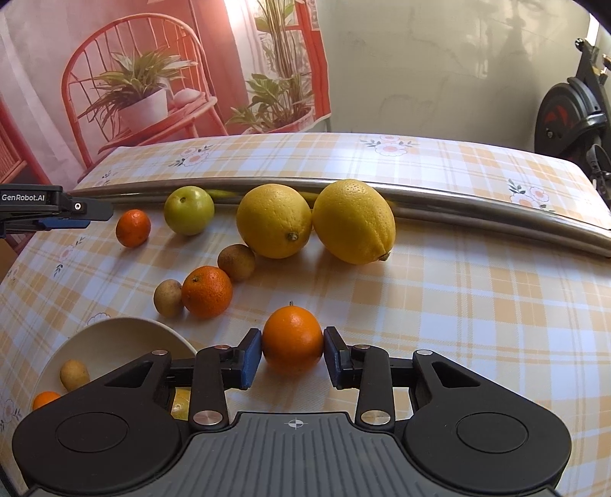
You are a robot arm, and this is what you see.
Verify: the spot at pixel (398, 189) has smaller depth from the camera than the spot at pixel (189, 380). True or false? -> False
Report the depth difference of the spot at pixel (238, 369) with respect to the spot at pixel (210, 426). -> 3.8 centimetres
In three-dimensional space, how far apart are the spot at pixel (398, 189) and the spot at pixel (210, 426)? -> 21.6 centimetres
